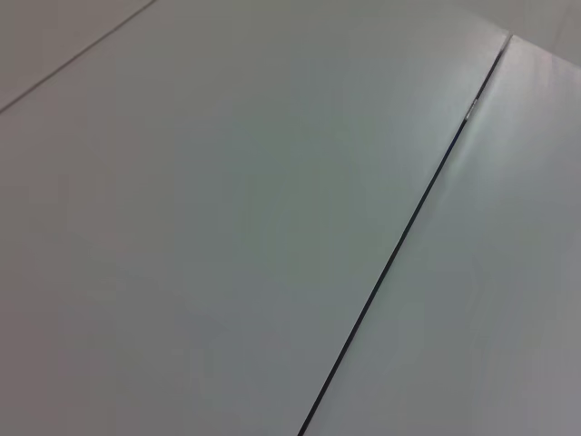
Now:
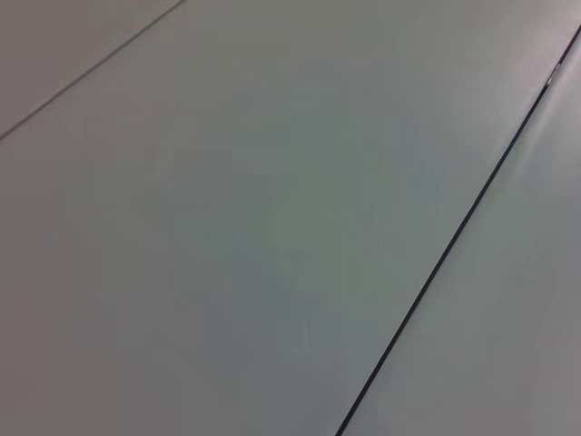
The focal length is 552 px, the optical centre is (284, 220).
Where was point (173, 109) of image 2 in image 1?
[92, 148]
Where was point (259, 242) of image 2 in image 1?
[186, 287]
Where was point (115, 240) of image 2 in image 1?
[27, 291]
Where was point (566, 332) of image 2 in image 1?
[497, 363]
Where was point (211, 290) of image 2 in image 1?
[135, 341]
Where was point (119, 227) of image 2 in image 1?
[31, 277]
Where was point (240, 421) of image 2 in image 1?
out of view
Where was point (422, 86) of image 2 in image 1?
[348, 122]
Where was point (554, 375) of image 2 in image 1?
[487, 408]
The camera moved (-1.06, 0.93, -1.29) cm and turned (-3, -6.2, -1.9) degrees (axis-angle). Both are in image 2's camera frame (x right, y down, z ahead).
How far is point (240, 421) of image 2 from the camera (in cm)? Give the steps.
In image 1: out of view, so can't triangulate
Depth ≈ 40.6 cm
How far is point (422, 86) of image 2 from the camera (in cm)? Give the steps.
In image 1: (348, 122)
Lens distortion: small
Corrected for the turn = (348, 122) rotated by (3, 6.2, 1.9) degrees = (414, 93)
Disparity in x = 414 - 422 = -8 px, too small to triangulate
Depth ≈ 60.5 cm
